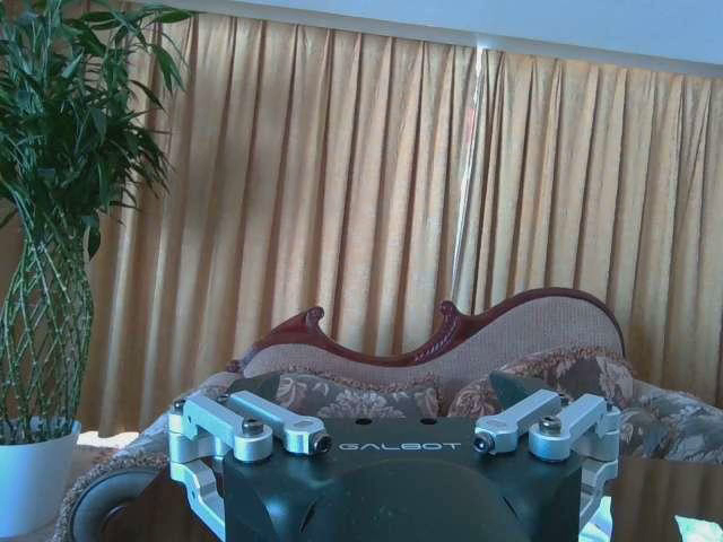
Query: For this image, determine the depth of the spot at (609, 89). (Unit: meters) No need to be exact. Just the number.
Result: 2.51
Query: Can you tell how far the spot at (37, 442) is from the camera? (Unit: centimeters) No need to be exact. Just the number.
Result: 167
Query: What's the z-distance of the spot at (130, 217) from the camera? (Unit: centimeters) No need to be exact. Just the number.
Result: 233
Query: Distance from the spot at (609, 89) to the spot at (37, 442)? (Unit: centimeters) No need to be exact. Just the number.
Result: 324
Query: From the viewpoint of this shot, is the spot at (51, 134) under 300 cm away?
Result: Yes
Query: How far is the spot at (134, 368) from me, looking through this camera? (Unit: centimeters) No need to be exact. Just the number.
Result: 234
